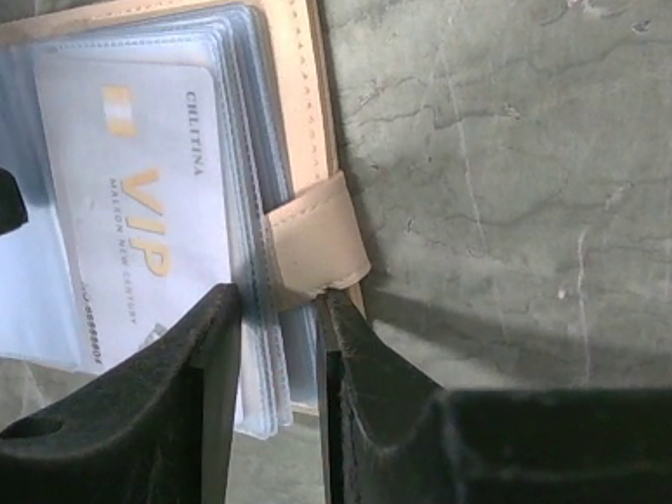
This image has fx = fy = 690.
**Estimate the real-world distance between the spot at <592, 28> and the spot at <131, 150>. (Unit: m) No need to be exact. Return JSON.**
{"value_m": 0.10}

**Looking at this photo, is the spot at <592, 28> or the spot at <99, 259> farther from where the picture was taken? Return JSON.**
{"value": "spot at <99, 259>"}

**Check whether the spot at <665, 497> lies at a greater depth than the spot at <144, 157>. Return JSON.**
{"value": false}

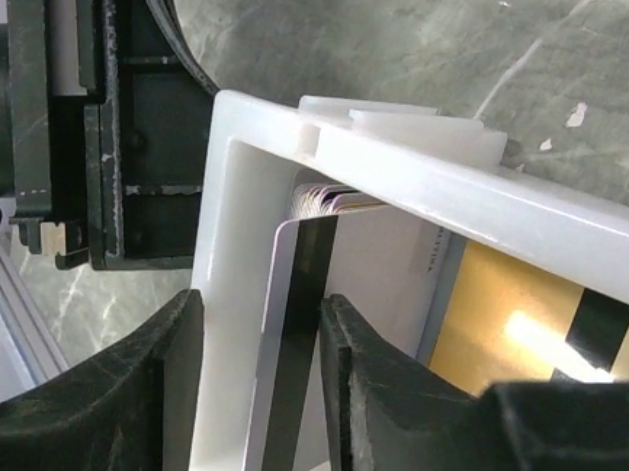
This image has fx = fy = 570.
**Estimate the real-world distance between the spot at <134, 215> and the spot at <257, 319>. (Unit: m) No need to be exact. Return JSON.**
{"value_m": 0.05}

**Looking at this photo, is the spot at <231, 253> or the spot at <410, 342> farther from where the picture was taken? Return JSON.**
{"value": "spot at <410, 342>"}

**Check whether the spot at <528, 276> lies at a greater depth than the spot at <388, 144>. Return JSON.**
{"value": true}

